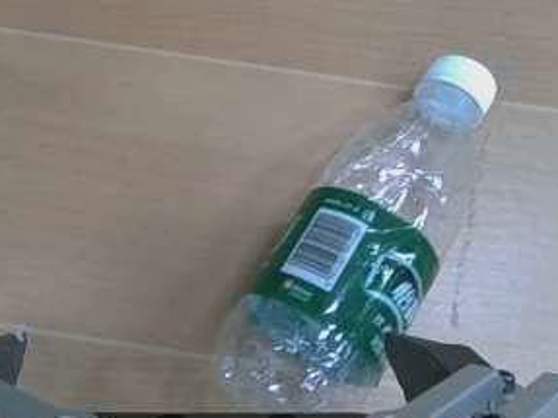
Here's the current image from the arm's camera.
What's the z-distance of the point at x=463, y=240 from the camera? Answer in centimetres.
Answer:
35.9 cm
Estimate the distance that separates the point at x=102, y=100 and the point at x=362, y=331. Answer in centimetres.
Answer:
16.2 cm
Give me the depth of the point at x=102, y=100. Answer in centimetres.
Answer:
35.0 cm
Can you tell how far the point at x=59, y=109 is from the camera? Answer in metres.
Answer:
0.345 m
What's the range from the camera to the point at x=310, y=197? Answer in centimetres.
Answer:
31.2 cm
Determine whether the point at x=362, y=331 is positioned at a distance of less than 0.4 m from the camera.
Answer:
yep
